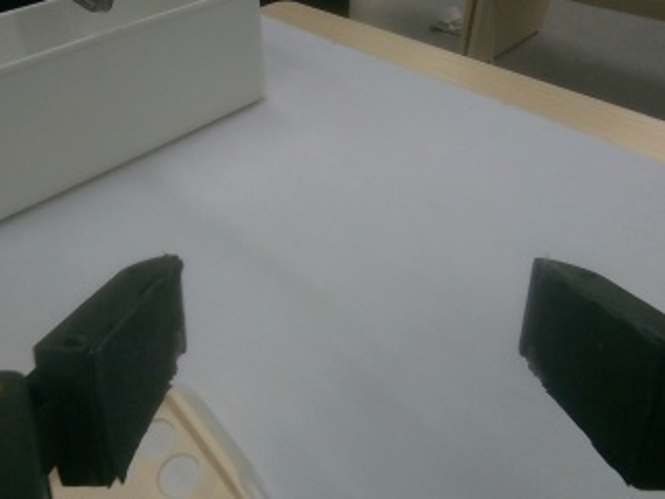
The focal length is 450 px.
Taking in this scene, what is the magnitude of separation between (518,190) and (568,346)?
0.778ft

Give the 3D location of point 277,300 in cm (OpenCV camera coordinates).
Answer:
(-3.0, 2.8, 24.7)

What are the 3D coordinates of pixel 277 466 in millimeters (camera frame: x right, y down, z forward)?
(-23, 91, 188)

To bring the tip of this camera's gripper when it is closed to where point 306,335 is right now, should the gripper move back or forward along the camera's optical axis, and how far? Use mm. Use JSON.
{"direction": "forward", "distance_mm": 119}

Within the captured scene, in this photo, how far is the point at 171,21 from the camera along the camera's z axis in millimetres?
301

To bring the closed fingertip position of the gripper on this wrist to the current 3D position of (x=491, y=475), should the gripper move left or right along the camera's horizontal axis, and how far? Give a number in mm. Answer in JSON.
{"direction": "right", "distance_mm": 60}

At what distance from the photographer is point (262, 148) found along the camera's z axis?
34.4cm

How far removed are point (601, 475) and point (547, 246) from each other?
0.125 metres

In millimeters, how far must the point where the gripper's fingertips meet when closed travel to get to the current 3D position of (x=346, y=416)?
112

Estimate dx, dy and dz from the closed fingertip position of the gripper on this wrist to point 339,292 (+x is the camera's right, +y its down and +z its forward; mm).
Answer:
(0, 17, 137)

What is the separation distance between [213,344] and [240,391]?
1.24 inches

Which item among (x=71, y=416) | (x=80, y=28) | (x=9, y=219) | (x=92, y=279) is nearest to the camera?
(x=71, y=416)

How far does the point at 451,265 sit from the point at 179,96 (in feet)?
0.756

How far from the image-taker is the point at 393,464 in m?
0.188

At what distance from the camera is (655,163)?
31.3 centimetres

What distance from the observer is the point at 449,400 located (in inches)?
8.12

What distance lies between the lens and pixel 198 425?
197 millimetres

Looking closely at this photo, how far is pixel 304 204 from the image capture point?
0.300 metres

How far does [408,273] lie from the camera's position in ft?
0.843

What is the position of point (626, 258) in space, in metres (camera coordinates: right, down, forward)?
(0.163, 0.005, 0.257)

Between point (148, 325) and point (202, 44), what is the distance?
30.1 centimetres

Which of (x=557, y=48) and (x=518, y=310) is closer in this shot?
(x=518, y=310)

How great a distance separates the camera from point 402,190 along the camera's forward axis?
12.06 inches

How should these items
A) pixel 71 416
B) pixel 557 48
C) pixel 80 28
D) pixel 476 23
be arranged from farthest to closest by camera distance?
pixel 557 48, pixel 476 23, pixel 80 28, pixel 71 416

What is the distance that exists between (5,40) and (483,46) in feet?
6.211

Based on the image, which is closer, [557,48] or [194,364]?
[194,364]

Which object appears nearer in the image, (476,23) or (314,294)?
(314,294)
